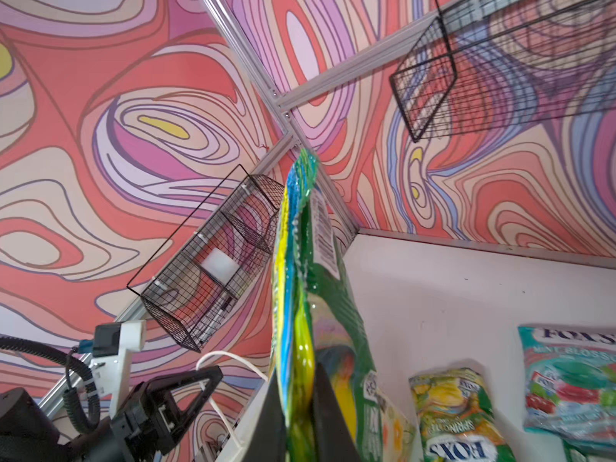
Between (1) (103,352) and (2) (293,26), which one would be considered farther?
(2) (293,26)

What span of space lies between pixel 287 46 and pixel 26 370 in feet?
2.61

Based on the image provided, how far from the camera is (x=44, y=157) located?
0.44 meters

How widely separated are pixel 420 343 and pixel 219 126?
64.7cm

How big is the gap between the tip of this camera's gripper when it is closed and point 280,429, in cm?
3.1

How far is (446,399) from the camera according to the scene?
0.42 m

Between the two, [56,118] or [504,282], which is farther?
[504,282]

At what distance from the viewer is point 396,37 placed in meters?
0.41

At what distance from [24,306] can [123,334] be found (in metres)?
0.34

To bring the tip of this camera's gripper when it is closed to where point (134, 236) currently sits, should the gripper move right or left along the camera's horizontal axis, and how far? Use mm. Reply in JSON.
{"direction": "left", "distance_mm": 365}

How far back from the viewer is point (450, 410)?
0.41 meters

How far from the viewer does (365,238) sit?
853 millimetres

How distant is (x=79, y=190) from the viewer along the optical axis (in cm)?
47.2

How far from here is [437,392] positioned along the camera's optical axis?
439 mm

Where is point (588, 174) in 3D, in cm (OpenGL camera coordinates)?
(43.8, 8.3, -42.8)

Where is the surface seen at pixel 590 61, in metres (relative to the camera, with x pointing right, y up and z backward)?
(0.354, 0.200, -0.345)

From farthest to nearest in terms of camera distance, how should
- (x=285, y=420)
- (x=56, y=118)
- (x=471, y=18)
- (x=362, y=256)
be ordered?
(x=362, y=256) → (x=56, y=118) → (x=471, y=18) → (x=285, y=420)

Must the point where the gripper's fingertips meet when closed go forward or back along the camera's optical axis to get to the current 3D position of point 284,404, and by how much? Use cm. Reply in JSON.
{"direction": "back", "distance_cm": 2.4}

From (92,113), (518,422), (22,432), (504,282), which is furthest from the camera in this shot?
(504,282)

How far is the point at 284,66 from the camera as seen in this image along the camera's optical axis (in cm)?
62.6

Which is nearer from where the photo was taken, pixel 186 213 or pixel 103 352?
pixel 103 352

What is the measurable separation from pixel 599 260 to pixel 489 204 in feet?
0.62

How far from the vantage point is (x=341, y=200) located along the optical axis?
2.862ft

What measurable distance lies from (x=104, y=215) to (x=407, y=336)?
0.67 meters

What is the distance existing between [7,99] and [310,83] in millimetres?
542

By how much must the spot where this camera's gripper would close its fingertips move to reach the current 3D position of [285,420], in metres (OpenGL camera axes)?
(0.000, 0.005, 0.028)

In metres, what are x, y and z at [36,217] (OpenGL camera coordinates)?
(-0.486, 0.022, -0.438)
